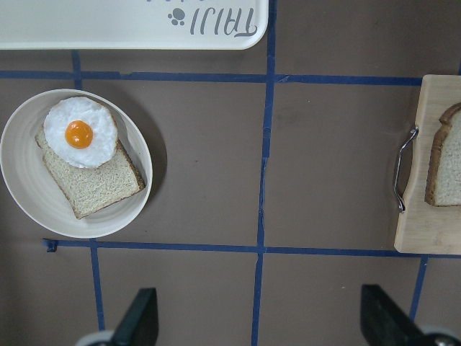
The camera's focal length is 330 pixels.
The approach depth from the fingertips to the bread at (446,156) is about 259 mm.
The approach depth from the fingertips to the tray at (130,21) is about 264 mm.
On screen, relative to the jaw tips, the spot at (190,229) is higher.
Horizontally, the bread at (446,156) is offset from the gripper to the right.
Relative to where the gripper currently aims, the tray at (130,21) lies 136 mm to the left and 218 mm up.
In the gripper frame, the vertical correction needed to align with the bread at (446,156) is 56 mm up.
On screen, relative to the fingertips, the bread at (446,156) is higher.
